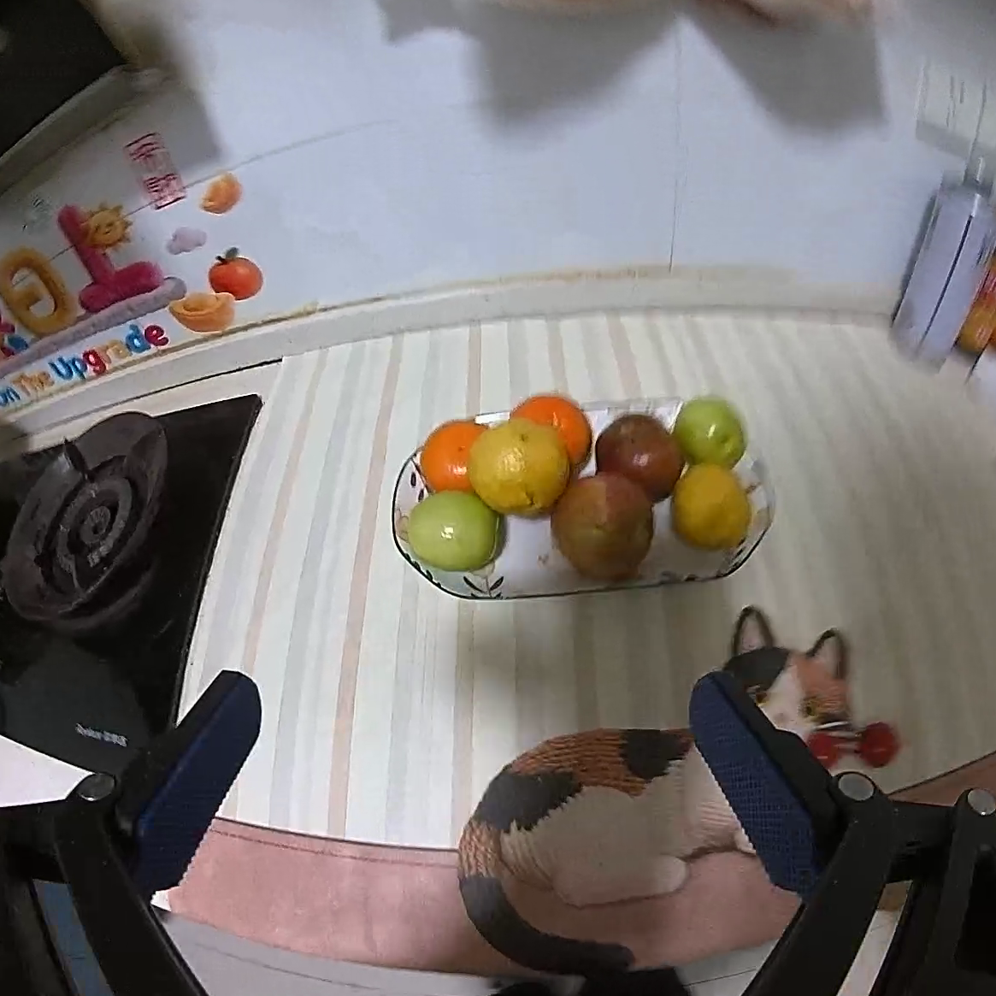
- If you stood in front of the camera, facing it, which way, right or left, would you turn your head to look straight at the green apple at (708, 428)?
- left
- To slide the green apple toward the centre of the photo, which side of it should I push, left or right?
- right
